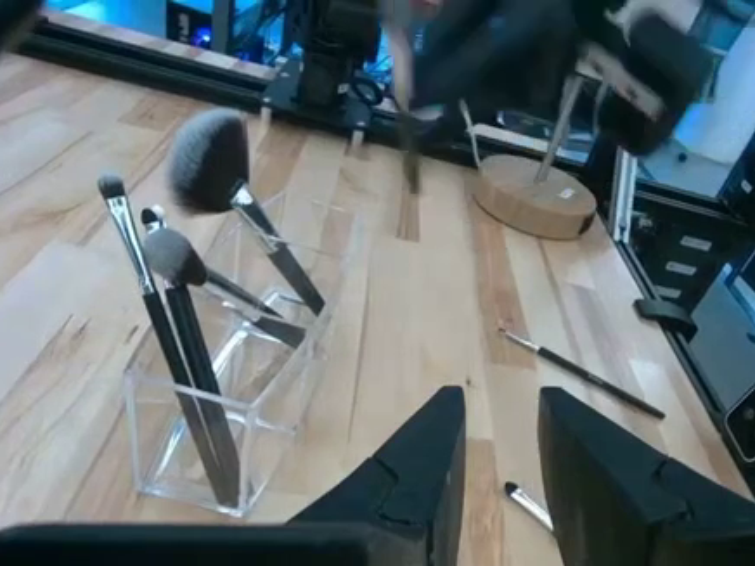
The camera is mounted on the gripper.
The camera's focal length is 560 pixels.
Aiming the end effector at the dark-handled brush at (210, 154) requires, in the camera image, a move up.
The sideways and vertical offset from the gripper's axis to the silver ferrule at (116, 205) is 0.150 m left and 0.020 m up.
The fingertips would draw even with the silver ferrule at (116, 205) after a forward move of 0.136 m.
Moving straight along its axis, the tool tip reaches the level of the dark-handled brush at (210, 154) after 0.202 m.
